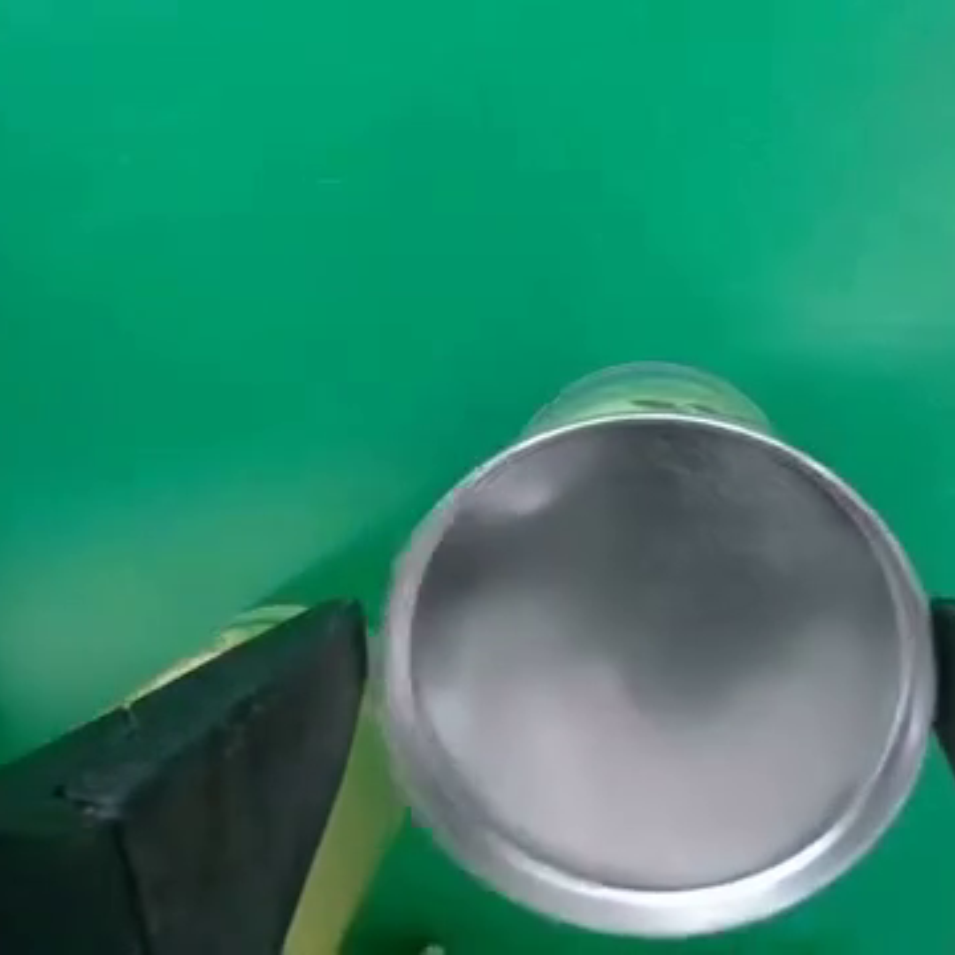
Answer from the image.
### How far is the can at (656, 611) from the end of the gripper fingers?
0.4 cm.

